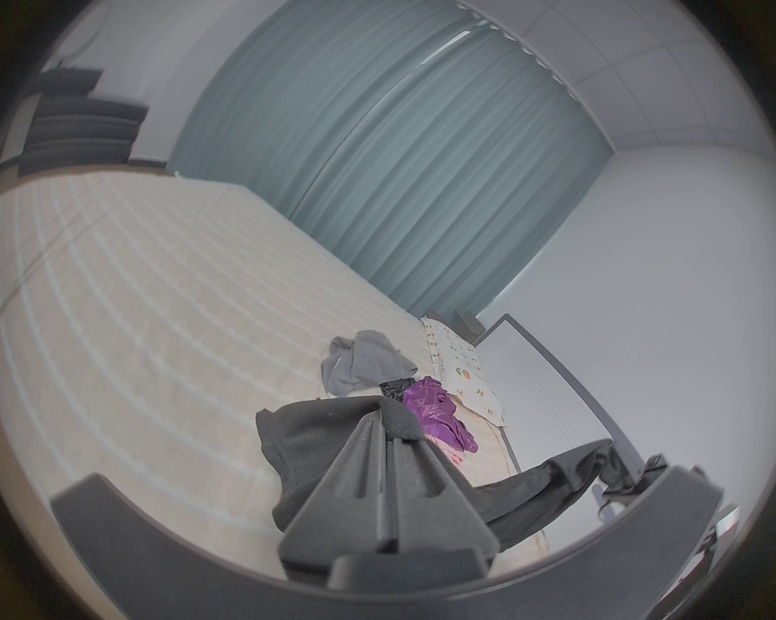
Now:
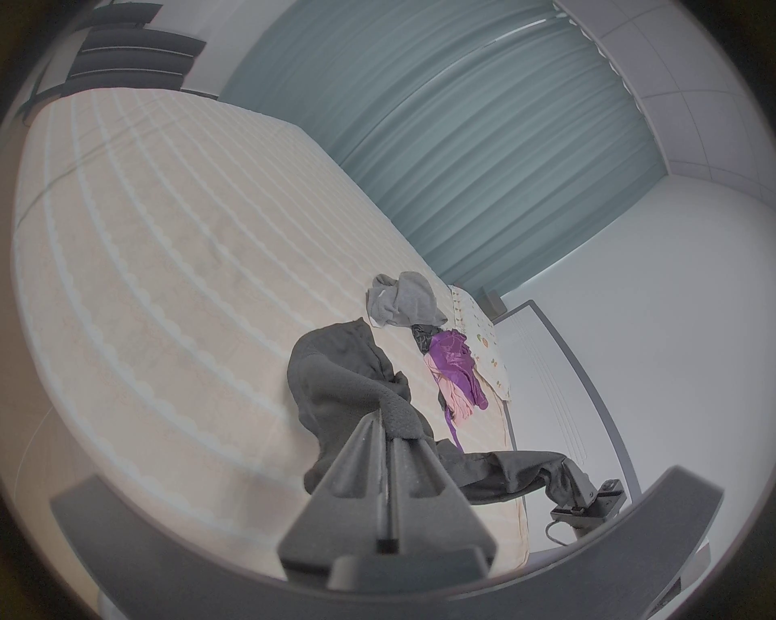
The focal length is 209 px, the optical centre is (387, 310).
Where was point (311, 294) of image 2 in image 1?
[257, 387]
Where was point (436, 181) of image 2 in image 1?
[389, 217]
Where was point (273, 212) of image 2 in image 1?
[210, 298]
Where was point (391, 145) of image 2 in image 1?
[338, 189]
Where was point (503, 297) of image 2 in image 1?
[479, 316]
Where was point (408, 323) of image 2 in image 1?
[375, 384]
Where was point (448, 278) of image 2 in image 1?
[419, 310]
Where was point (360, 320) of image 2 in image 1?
[315, 401]
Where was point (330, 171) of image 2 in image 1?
[278, 229]
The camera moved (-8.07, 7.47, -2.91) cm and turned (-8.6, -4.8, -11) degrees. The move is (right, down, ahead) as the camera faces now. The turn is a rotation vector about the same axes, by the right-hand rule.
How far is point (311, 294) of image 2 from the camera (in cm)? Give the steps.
In image 1: (257, 387)
Lens distortion: too large to triangulate
Estimated depth ≈ 39.7 cm
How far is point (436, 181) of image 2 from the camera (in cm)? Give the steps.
In image 1: (389, 217)
Lens distortion: too large to triangulate
Estimated depth ≈ 133.9 cm
